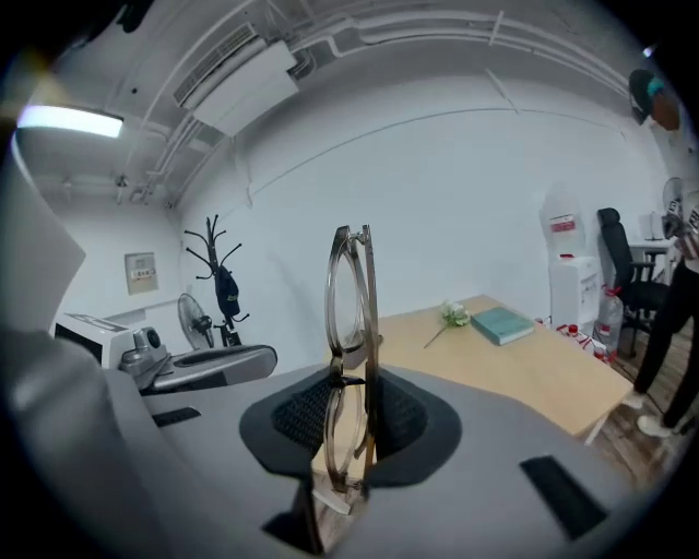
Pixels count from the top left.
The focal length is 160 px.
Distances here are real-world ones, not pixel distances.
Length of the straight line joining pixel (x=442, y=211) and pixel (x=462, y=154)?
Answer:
approx. 21.6 inches
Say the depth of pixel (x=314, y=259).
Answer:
approx. 57.4 inches
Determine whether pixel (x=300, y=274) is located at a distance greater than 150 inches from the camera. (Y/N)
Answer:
N
